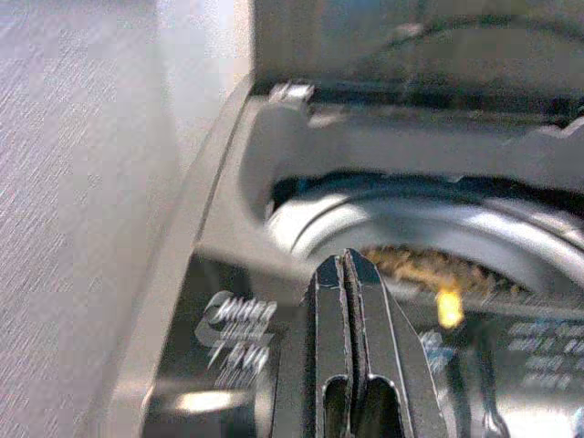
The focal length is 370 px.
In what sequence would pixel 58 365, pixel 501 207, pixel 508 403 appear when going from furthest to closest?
pixel 501 207 > pixel 58 365 > pixel 508 403

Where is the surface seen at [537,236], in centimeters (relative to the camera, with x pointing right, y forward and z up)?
(31.5, 47.9, -2.6)

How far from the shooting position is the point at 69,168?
330mm

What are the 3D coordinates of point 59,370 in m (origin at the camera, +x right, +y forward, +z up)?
(-0.204, 0.322, -0.134)

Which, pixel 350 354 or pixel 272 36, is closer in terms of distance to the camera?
pixel 350 354

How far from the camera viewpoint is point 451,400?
153mm

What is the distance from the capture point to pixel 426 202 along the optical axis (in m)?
0.529

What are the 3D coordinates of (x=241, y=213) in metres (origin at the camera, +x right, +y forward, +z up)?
(-0.034, 0.239, 0.003)

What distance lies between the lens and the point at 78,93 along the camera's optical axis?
34.0 centimetres

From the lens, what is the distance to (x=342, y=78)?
428mm

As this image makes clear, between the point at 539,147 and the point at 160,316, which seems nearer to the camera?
the point at 160,316

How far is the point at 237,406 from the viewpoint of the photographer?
0.146m

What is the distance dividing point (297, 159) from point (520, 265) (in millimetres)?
339

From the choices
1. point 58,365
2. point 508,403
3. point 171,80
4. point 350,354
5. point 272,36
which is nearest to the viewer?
point 350,354

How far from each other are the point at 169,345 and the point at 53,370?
0.224 m

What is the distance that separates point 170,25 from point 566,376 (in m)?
0.599

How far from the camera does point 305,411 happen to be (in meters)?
0.063

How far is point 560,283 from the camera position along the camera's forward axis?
46.3cm

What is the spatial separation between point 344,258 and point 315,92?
13.42 inches

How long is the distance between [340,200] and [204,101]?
284 mm

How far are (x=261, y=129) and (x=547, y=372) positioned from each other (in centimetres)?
30.0

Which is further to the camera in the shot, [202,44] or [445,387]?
[202,44]

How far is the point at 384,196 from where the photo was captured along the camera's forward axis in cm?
52.0
